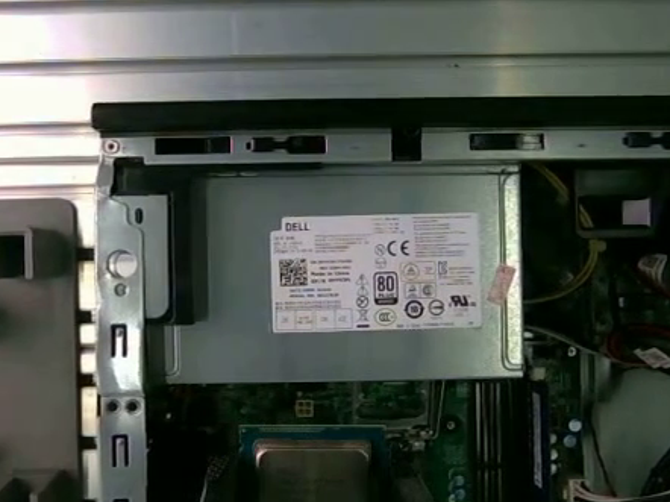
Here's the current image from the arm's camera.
### I need to know if the spot at pixel [644, 178] is closer than 10 cm to the camera. Return a boolean.
false

### Does the spot at pixel [185, 2] lie beyond 20 cm of the camera? Return a boolean.
true

### Between the spot at pixel [482, 82] and the spot at pixel [316, 146], how far is it? No need to be exact.
22 cm

### Estimate the true distance between the spot at pixel [637, 106] and the spot at pixel [644, 178]. No need to be exact.
3 cm

### Depth reading at the spot at pixel [9, 354]? No need to be exact.
36 cm

### The spot at pixel [482, 82] is it farther from camera than the spot at pixel [309, 357]? Return a boolean.
true

### What depth would a depth sensor at the camera report for the spot at pixel [316, 146]? No need to be exact.
21 cm

